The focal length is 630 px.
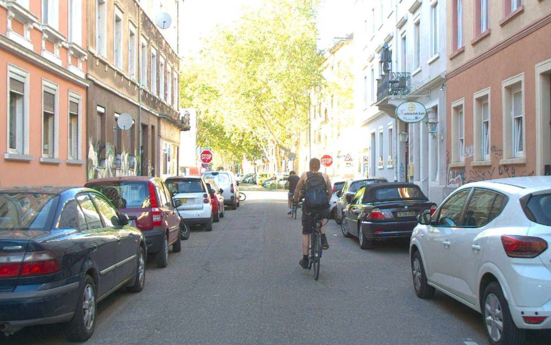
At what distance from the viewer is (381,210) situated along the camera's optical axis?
1306cm

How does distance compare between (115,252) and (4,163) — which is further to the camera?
(4,163)

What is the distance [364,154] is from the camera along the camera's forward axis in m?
41.9

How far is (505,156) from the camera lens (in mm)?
15701

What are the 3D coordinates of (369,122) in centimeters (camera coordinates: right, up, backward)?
(559, 282, -3729)

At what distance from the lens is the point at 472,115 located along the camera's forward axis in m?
18.2

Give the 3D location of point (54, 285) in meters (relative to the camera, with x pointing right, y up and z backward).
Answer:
(-1.79, -0.87, -5.17)

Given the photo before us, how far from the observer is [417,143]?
25.5 meters

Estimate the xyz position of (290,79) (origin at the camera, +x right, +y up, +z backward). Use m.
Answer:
(1.49, 8.87, -63.20)

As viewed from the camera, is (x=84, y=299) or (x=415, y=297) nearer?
(x=84, y=299)

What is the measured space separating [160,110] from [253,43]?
109 ft

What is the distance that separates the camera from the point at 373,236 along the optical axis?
512 inches

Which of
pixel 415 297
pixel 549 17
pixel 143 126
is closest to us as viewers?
pixel 415 297

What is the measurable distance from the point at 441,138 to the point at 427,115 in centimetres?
273

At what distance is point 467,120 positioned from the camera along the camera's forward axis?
18.7 meters

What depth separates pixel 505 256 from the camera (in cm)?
558

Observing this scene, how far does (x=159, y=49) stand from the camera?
34.2m

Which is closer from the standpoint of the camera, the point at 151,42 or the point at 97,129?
the point at 97,129

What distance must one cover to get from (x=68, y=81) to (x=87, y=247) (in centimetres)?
1405

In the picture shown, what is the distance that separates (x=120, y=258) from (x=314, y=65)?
193 feet

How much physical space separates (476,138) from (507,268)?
1295cm

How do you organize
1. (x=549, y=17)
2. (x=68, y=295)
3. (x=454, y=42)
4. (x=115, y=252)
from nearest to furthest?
(x=68, y=295)
(x=115, y=252)
(x=549, y=17)
(x=454, y=42)

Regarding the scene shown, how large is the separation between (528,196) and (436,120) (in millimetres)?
17656
